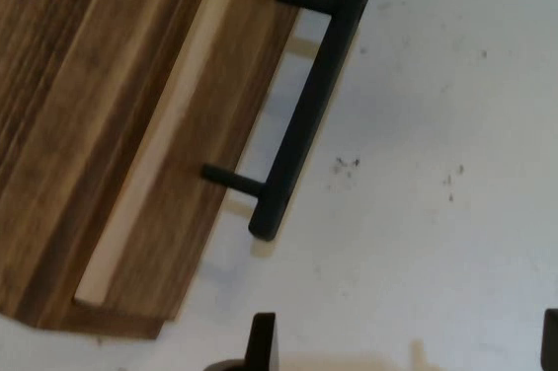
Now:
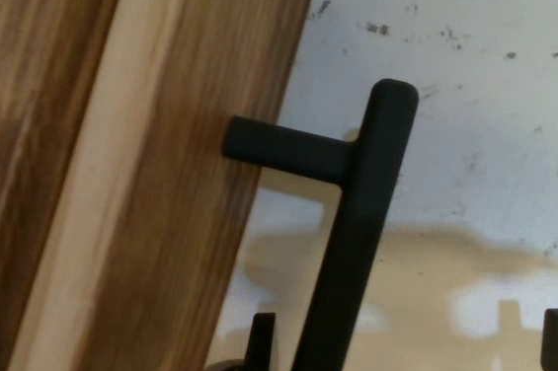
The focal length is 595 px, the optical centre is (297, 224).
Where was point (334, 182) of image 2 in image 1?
[327, 14]
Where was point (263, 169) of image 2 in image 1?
[287, 41]
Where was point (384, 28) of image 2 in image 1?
out of view
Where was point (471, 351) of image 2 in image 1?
[396, 139]
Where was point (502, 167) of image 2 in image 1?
[422, 44]
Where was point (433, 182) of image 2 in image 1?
[384, 51]
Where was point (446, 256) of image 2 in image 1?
[387, 89]
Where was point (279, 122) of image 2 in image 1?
[299, 17]
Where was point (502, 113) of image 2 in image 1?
[425, 16]
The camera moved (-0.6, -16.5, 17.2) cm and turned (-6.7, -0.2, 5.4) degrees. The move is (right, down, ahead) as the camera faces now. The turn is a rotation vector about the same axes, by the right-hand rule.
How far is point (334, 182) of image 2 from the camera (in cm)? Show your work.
In image 1: (327, 14)
Lens distortion: small
Corrected for the turn = (327, 14) rotated by (6.7, 0.2, -5.4) degrees = (306, -70)
Parallax in y = -70 − 182 = -252 px
Pixels from centre = -70 − 224 = -294 px
Depth = (focal length × move down − pixels from centre × move ahead) ÷ parallax = (595 × (-16.5) − (-294) × 17.2) ÷ (-252) = (-9817.5 − (-5056.8)) ÷ (-252) = -4760.7 ÷ (-252) = 18.9 cm
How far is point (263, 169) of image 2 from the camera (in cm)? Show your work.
In image 1: (287, 41)
Lens distortion: small
Corrected for the turn = (287, 41) rotated by (6.7, 0.2, -5.4) degrees = (267, -36)
Parallax in y = -36 − 169 = -205 px
Pixels from centre = -36 − 224 = -260 px
Depth = (focal length × move down − pixels from centre × move ahead) ÷ parallax = (595 × (-16.5) − (-260) × 17.2) ÷ (-205) = (-9817.5 − (-4472)) ÷ (-205) = -5345.5 ÷ (-205) = 26.1 cm
